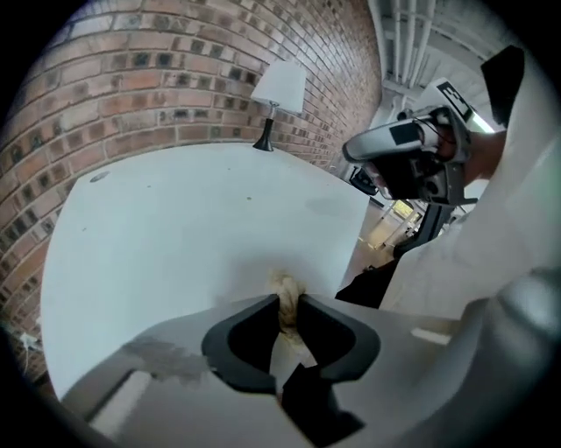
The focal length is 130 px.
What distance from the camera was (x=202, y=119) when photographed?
13.88 inches

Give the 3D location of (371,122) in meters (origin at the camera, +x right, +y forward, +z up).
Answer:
(1.910, 2.132, 2.381)

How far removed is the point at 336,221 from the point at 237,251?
0.624ft

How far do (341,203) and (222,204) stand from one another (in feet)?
0.91

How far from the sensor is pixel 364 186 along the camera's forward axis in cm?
217.5

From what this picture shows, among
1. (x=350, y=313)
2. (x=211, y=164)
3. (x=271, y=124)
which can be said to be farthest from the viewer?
(x=271, y=124)

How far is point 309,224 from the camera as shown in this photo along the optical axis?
218 millimetres

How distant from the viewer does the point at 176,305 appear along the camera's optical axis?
8.5 cm

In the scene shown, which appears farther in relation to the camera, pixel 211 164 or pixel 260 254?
pixel 211 164

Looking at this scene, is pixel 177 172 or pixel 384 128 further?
pixel 177 172

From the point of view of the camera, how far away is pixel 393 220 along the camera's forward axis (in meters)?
2.76

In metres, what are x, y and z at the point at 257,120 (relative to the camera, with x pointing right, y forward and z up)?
(-0.130, 0.523, 0.526)

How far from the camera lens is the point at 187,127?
1.081 ft

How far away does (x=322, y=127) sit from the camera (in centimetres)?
97.1

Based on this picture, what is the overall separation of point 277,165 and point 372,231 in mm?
2211

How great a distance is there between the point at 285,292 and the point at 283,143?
0.91 meters

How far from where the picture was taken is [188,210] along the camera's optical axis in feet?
0.54
